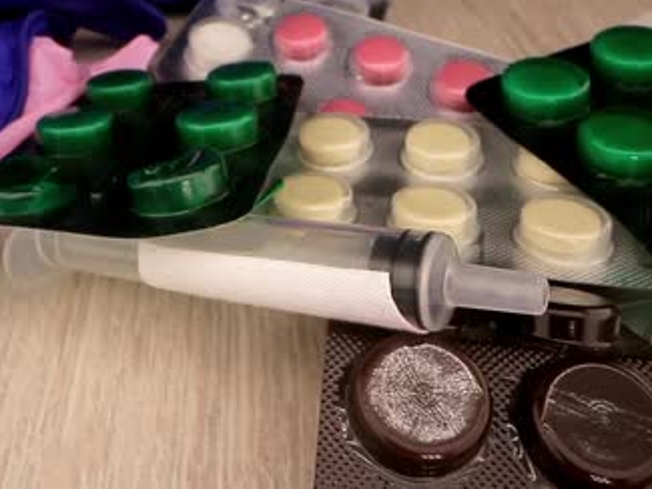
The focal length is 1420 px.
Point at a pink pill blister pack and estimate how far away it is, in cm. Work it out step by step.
Pixel: (340, 59)
Edges: (179, 39), (500, 71)
Size in the image = √((500 - 179)² + (71 - 39)²) = 323 px
Actual size ≈ 5.2 cm
Depth = focal length × actual size / size in the image = 1420 × 5.2 / 323 = 22.9 cm
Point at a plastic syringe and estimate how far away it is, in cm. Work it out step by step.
Pixel: (295, 269)
Edges: (7, 245), (548, 289)
Size in the image = √((548 - 7)² + (289 - 245)²) = 543 px
Actual size ≈ 7.1 cm
Depth = focal length × actual size / size in the image = 1420 × 7.1 / 543 = 18.6 cm
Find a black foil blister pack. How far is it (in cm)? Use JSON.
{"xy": [143, 155], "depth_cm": 20.4}
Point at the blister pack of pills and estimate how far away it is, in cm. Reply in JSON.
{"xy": [456, 197], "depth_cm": 19.6}
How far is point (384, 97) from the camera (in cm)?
22.5
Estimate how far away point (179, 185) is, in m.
0.186
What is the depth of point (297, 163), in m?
0.209
